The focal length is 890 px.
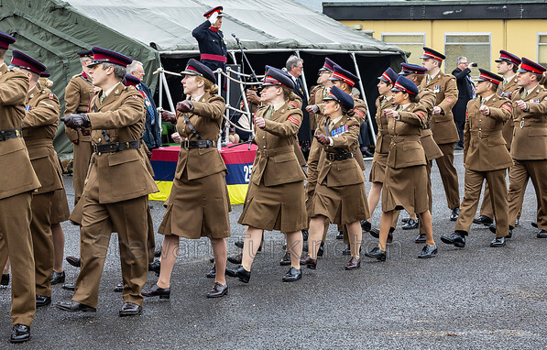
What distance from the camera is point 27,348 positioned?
556cm

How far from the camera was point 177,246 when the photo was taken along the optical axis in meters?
6.95

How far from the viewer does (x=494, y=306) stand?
6.70 meters

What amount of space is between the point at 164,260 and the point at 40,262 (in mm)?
930

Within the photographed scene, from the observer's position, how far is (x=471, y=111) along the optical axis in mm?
9609

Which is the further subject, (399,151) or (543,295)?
(399,151)

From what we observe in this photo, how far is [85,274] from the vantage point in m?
6.26

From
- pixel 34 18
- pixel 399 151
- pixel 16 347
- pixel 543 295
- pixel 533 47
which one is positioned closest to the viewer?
pixel 16 347

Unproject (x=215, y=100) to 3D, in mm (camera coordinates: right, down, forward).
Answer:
(-456, -589, 7020)

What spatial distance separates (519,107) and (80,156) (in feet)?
14.4

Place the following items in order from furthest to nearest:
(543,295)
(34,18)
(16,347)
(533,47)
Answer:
(533,47) > (34,18) > (543,295) > (16,347)

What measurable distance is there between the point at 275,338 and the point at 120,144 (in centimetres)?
176

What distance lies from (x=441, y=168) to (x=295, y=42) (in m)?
6.52

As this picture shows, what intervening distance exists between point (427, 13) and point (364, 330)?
55.7 ft

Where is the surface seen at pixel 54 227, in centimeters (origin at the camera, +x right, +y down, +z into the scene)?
(-180, 43, 731)

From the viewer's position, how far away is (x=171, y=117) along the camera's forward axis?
6888 millimetres

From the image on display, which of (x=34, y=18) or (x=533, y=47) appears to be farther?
(x=533, y=47)

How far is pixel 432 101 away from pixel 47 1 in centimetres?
809

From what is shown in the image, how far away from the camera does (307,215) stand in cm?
788

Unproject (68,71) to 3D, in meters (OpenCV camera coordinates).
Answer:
(-3.37, -1.71, 14.54)

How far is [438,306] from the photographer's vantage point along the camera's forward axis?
6.69 m

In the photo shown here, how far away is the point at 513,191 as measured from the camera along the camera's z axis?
9.65 meters
